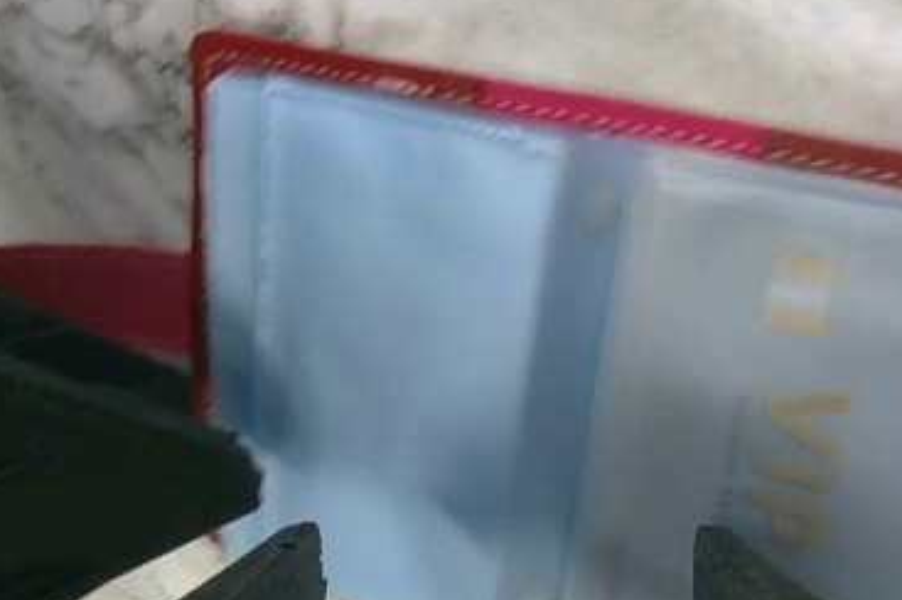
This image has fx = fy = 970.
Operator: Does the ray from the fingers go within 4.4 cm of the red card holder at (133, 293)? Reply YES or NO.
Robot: NO
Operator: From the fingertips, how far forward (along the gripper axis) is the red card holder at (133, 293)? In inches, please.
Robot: Around 2.4 in
